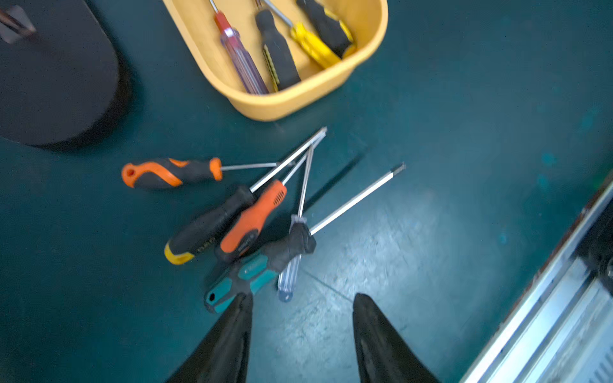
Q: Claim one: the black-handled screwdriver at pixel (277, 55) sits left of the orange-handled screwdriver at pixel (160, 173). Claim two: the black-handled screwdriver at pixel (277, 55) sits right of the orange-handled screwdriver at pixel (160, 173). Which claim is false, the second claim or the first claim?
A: the first claim
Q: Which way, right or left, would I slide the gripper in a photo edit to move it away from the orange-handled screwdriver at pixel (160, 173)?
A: right
